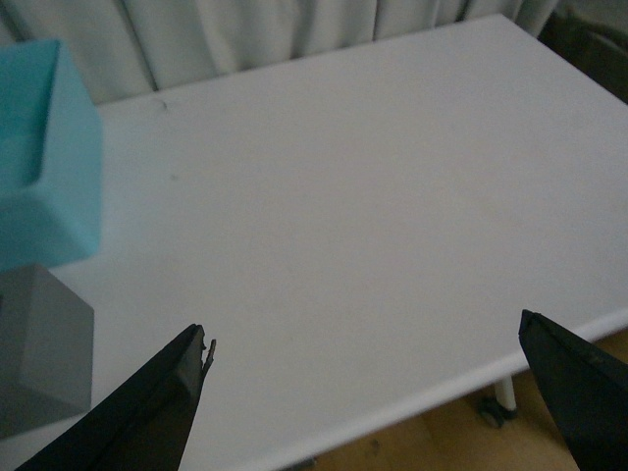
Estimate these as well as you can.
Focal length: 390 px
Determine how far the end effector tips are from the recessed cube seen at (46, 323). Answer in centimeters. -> 26.3 cm
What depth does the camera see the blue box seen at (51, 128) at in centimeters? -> 33.2 cm
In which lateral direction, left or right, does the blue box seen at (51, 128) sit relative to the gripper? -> left
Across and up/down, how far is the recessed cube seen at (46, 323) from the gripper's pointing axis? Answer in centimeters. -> left 19.6 cm, then down 11.7 cm
